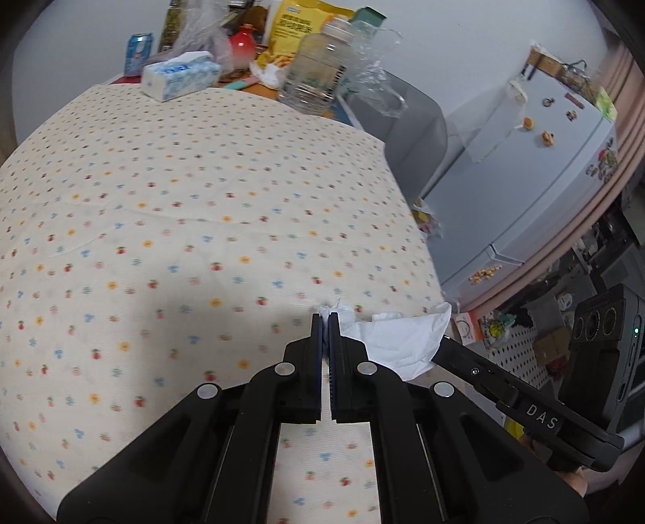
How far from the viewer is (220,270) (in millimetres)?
188

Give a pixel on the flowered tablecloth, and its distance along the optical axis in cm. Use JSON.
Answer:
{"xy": [182, 194], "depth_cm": 21.3}

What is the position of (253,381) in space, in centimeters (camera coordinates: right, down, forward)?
(-2.2, 4.0, 7.1)

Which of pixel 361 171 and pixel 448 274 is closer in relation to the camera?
pixel 361 171

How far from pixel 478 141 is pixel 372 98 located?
29.41 inches

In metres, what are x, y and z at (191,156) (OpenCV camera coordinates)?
(-0.157, -0.122, 0.249)

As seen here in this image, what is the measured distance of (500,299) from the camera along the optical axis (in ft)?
3.986

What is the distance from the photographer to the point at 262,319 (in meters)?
0.181

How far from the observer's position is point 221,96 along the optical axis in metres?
0.363

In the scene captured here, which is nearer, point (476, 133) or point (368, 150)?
point (368, 150)

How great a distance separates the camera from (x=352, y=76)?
43.7 centimetres

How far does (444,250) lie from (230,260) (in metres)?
1.185

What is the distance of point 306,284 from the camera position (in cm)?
21.7

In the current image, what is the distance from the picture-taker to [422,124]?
0.833 metres

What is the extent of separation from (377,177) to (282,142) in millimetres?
170

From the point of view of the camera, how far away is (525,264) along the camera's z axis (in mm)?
1035

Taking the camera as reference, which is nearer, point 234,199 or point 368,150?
point 234,199

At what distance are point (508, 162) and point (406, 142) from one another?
490mm
